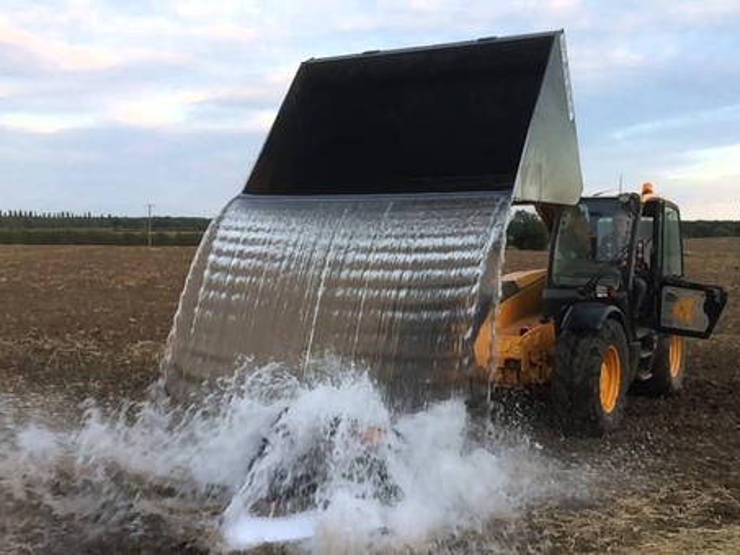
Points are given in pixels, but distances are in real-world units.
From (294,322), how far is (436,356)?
3.23 ft

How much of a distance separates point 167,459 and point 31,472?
710 millimetres

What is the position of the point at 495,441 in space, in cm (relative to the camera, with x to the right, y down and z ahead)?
(77, 100, 561)

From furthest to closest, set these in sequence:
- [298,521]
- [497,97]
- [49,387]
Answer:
[49,387] > [497,97] > [298,521]

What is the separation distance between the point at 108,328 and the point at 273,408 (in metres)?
8.03

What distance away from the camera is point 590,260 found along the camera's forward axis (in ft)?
22.9

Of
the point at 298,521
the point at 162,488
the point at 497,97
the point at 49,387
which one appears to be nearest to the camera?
the point at 298,521

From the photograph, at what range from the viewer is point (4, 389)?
8010 millimetres

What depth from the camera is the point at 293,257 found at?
19.2 ft

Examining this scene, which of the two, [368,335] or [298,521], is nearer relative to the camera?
[298,521]

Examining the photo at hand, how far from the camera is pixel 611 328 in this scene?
618cm

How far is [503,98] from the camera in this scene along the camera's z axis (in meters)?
6.19

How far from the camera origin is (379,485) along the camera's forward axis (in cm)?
426

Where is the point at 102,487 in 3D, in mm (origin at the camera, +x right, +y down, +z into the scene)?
(-1385, 1087, 4848)

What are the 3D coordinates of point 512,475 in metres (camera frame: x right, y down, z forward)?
(0.79, 1.11, 5.13)

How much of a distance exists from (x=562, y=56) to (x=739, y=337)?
7344mm

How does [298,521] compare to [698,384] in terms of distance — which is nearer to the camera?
[298,521]

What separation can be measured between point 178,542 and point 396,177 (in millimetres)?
3109

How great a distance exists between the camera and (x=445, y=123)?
20.9ft

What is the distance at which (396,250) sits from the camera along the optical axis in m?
5.48

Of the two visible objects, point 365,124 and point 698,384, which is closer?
point 365,124

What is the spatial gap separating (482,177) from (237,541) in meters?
3.03

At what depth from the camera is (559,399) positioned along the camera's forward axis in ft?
19.6
